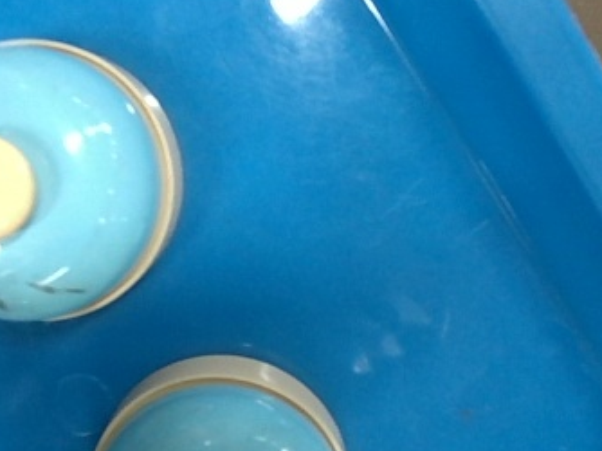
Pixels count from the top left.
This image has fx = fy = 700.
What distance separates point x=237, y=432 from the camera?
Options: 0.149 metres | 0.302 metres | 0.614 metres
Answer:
0.149 metres
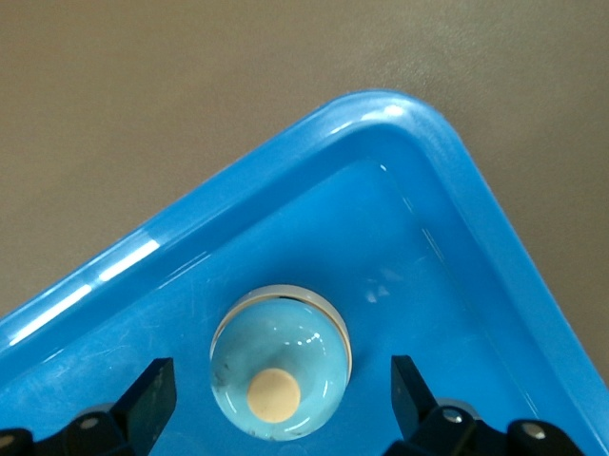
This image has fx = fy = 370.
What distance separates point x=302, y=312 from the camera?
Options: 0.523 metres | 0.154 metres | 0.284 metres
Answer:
0.154 metres
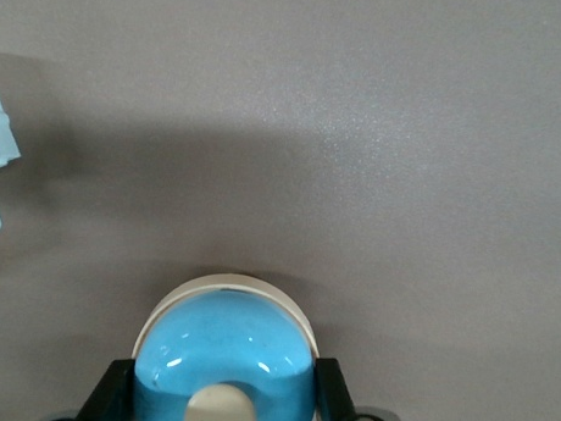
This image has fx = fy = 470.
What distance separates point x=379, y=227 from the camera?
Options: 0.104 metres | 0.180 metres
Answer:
0.180 metres
